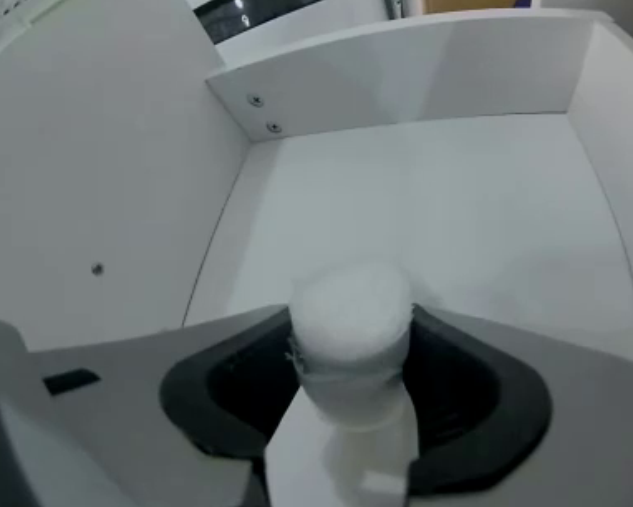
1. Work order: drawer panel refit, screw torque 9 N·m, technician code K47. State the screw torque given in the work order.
The screw torque is 9 N·m.
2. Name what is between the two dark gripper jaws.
A white object with a rounded top
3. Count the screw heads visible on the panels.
Three screw heads
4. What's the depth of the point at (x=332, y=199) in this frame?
Around 17.4 cm.
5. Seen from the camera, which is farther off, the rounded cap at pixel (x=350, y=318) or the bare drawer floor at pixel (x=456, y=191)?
The bare drawer floor.
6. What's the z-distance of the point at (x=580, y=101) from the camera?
Around 8.8 cm.
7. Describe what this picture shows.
A gripper with dark jaws and a white, rounded object between them is seen in front of an empty white drawer-like compartment with screws in its panels.
